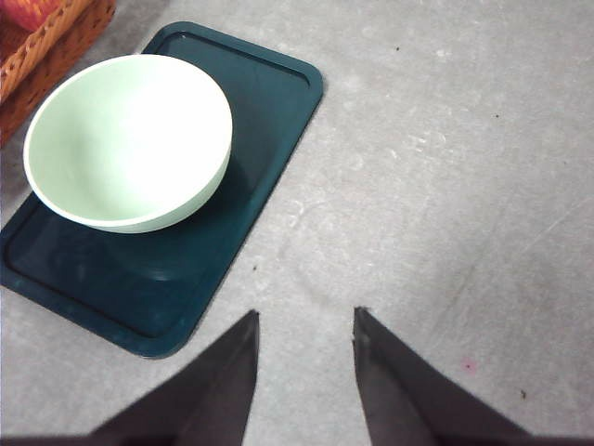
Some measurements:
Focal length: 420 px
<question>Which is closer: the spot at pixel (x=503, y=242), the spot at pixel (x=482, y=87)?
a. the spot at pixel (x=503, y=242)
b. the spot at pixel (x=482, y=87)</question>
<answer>a</answer>
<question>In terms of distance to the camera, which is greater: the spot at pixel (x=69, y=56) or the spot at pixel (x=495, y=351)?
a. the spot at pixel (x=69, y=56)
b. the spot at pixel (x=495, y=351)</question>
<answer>a</answer>
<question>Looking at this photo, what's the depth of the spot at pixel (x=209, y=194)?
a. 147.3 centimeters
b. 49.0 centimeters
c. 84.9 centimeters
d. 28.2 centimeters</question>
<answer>d</answer>
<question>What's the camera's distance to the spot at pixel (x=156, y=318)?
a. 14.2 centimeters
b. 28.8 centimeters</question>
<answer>b</answer>
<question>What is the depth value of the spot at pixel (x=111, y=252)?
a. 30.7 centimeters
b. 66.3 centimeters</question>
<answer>a</answer>
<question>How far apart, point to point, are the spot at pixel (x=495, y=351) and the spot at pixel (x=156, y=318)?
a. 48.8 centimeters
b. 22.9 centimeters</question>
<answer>b</answer>
